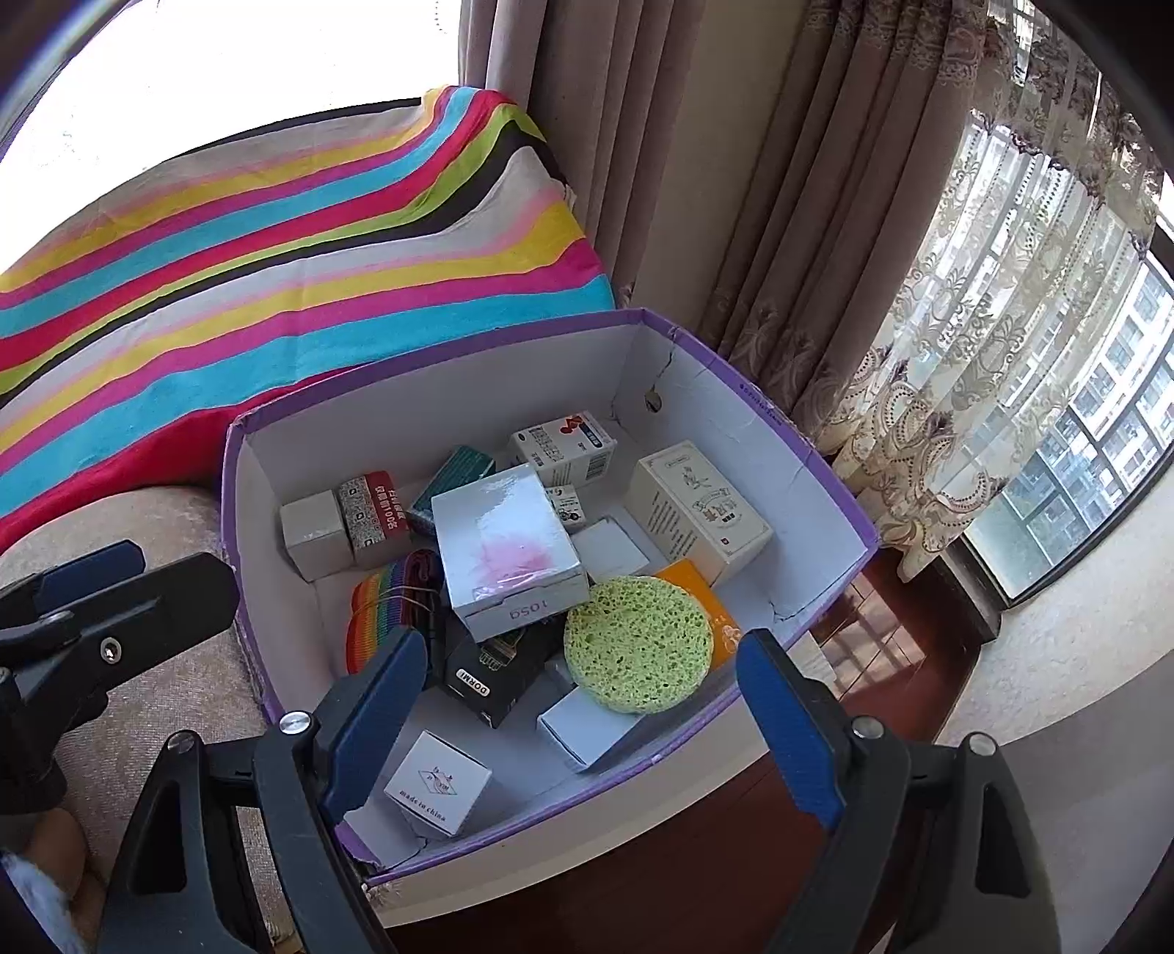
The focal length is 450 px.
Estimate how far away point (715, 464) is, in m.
0.32
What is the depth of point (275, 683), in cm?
13.3
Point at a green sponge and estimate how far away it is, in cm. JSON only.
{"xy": [637, 643], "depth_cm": 20.6}
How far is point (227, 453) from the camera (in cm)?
18.1
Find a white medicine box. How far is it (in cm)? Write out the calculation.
Location: (515, 571)
Opposite edges: (444, 573), (565, 529)
Size in pixels = √((565 - 444)² + (573 - 529)²) = 129 px
Actual size ≈ 6.1 cm
Depth = focal length · actual size / size in pixels = 450 · 6.1 / 129 = 21.3 cm
